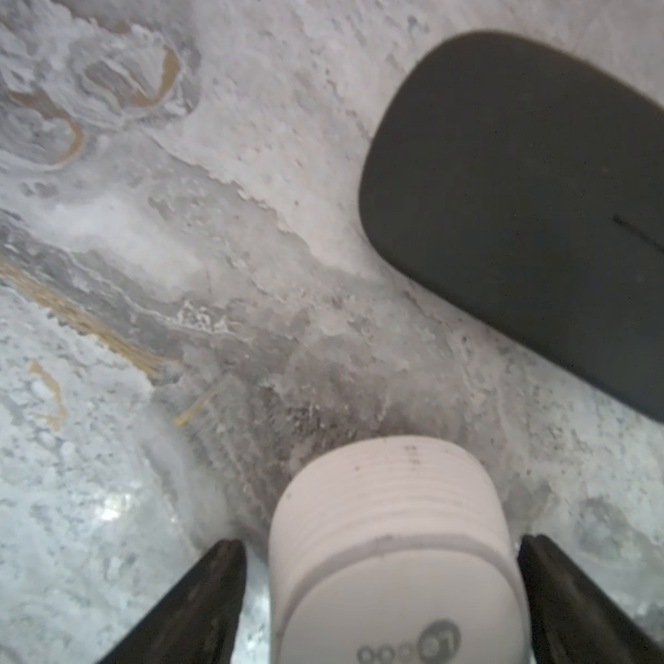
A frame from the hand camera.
Prompt: what depth is the black mouse at
Response: About 81mm.

Prompt: Relative to the gripper's current aim, how far over and up or down is the black mouse?
Response: 36mm right and 76mm up should do it.

